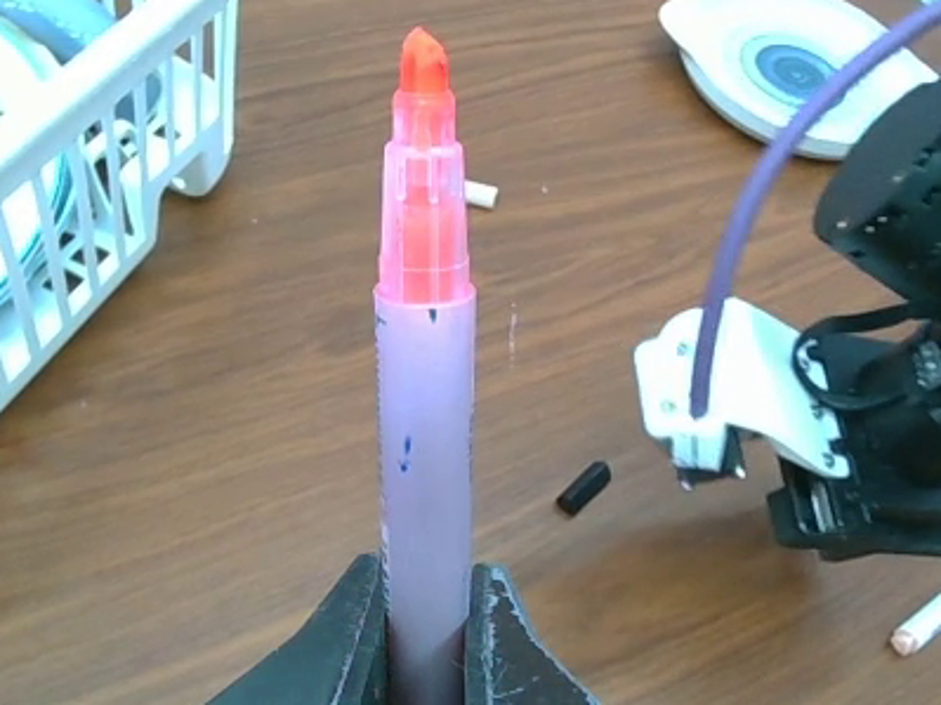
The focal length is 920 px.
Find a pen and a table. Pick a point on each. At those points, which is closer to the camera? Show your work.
Pen: at (423, 397), depth ≈ 10.1 cm
Table: at (140, 531), depth ≈ 41.1 cm
Comparison: 10.1 < 41.1
Closer to the camera: pen
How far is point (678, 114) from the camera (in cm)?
64.1
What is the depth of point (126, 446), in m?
0.432
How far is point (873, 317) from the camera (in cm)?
35.0
